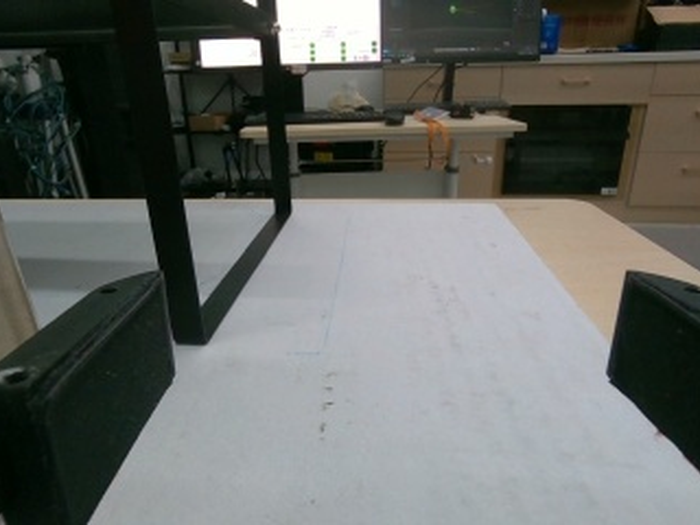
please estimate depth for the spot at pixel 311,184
1.71 meters or so.
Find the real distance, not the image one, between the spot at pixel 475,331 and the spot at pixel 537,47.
Roughly 1.64 meters.
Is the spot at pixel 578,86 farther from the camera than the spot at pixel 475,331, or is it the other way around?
The spot at pixel 578,86 is the farther one.
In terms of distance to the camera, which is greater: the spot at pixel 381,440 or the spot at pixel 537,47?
The spot at pixel 537,47 lies farther out.
